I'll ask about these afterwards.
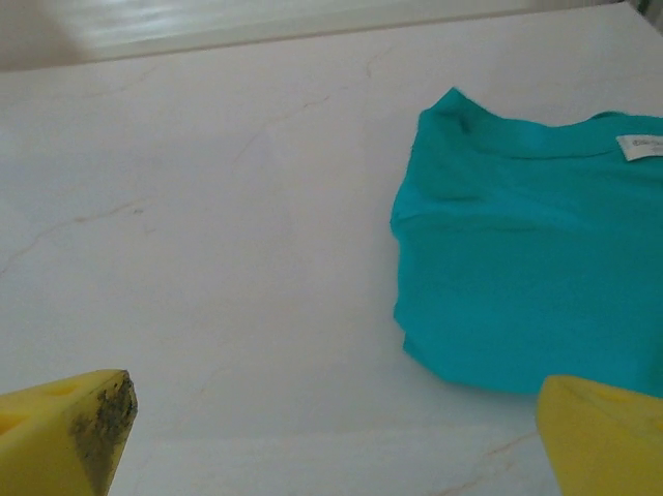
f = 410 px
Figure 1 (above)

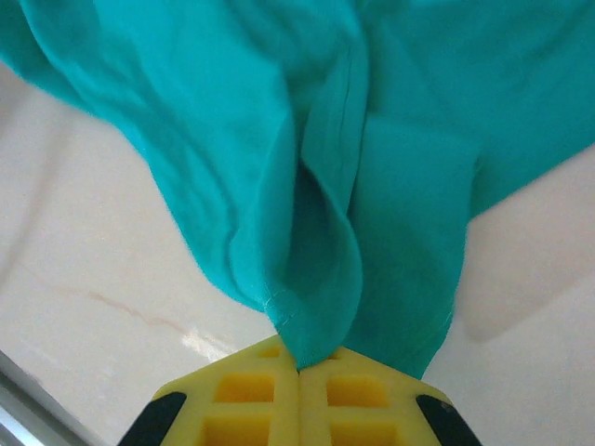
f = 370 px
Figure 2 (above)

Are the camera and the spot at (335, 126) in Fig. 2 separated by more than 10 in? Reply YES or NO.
NO
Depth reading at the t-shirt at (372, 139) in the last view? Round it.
6 in
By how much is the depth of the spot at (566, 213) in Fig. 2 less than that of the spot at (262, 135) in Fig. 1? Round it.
7 in
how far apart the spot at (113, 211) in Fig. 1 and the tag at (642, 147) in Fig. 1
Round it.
12 in
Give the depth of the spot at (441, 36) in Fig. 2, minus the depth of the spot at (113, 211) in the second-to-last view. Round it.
-4 in
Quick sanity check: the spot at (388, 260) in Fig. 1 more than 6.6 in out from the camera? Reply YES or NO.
YES
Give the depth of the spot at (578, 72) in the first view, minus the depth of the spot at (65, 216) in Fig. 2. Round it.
3 in
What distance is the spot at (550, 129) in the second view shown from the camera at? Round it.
6 in
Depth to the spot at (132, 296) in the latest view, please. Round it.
8 in
